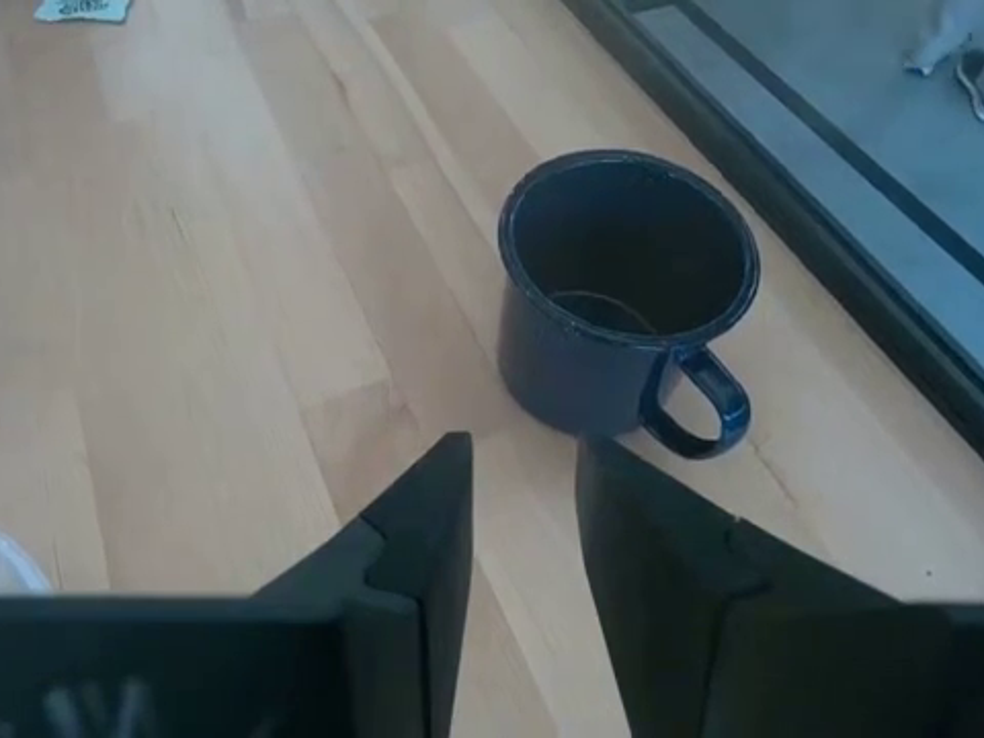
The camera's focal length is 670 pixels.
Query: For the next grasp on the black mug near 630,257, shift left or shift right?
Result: right
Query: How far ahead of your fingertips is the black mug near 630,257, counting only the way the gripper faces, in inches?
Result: 8.8 inches
